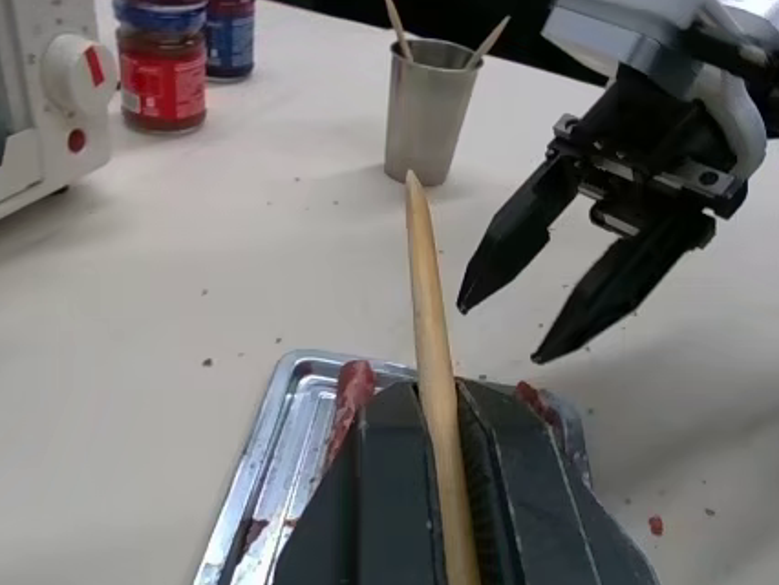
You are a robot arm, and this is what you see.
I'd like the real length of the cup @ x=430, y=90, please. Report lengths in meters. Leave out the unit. 0.099
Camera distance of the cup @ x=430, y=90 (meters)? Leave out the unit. 0.468
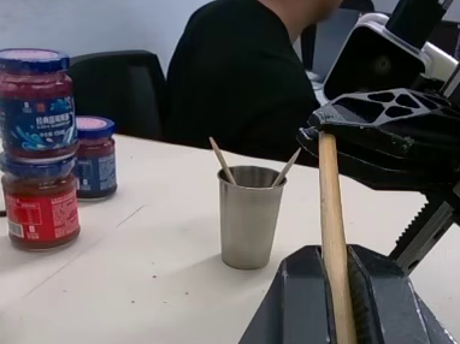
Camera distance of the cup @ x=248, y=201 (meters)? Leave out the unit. 0.417
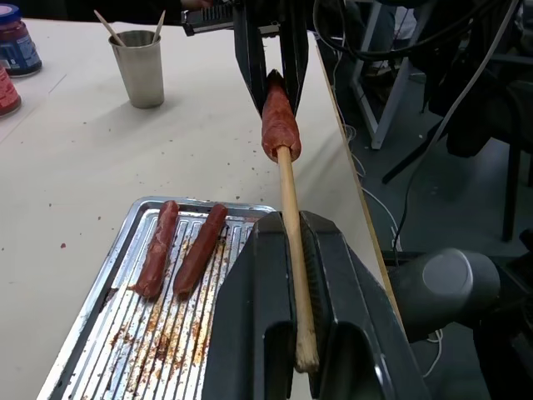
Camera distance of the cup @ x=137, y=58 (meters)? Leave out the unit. 0.405
